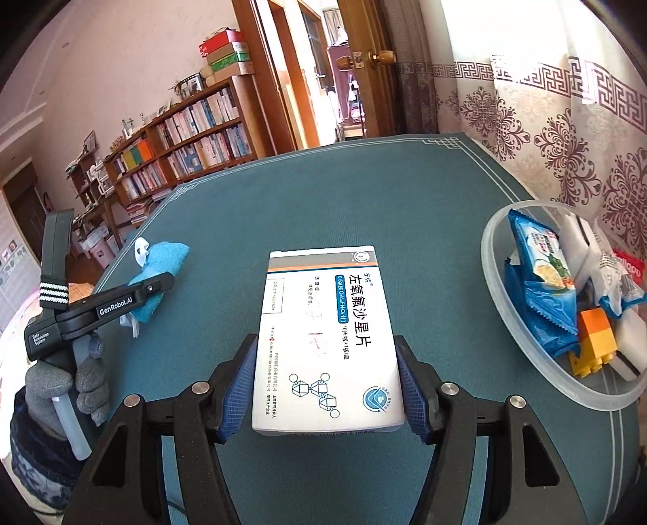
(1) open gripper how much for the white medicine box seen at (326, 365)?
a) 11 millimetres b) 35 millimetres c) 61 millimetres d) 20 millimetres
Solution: c
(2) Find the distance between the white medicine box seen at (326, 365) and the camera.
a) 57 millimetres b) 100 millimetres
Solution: b
